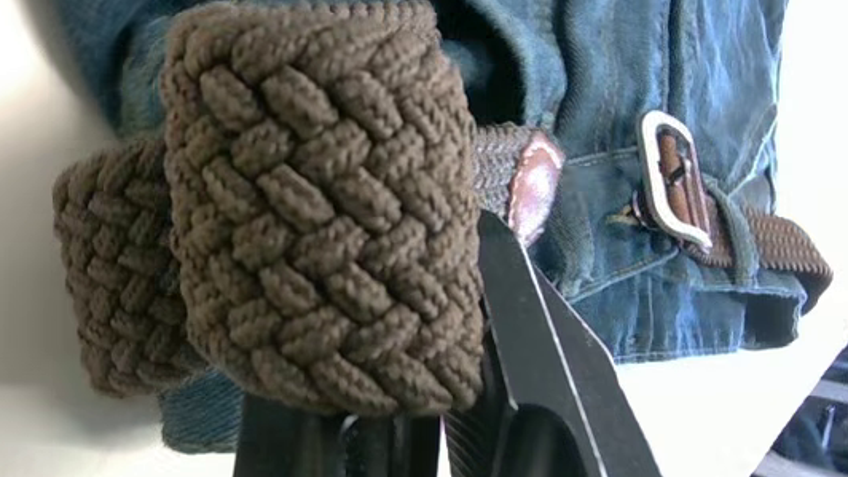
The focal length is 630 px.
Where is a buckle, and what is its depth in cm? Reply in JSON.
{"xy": [668, 169], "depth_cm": 22.7}
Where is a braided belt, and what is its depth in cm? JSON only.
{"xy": [286, 244], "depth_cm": 5.7}
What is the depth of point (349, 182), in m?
0.057
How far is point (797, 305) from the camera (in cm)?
31.1
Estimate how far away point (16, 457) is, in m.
0.112
